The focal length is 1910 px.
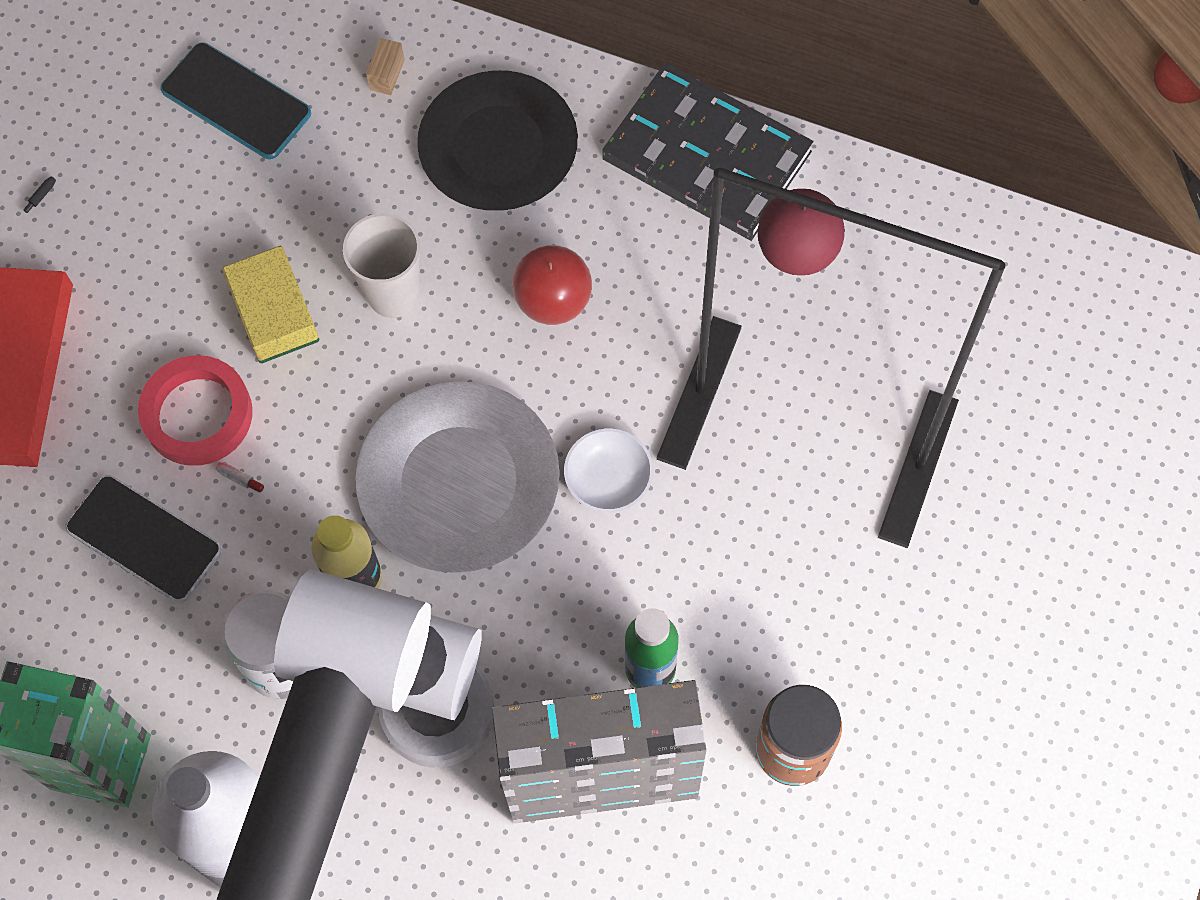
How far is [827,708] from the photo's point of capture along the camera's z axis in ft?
5.386

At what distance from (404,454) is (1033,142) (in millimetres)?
1276

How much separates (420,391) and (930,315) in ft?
1.676

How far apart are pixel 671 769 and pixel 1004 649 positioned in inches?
14.76

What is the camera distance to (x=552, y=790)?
161.0cm

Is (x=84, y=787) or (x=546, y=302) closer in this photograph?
(x=84, y=787)

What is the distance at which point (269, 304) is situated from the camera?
6.160ft

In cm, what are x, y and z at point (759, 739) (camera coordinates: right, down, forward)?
(14.1, 25.6, 169.4)

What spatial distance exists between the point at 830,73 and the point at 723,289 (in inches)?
38.12

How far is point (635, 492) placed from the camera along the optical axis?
183.1 cm

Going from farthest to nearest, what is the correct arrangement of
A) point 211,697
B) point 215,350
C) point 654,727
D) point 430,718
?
point 215,350 → point 211,697 → point 430,718 → point 654,727

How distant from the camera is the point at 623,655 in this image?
1.783 meters

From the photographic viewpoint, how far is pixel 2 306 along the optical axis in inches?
74.29

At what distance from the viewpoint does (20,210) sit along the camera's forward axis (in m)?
1.961

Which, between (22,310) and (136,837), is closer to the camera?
(136,837)

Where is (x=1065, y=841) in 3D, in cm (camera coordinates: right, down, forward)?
(41.7, 35.1, 171.5)

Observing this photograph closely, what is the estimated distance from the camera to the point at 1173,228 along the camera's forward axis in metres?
2.675
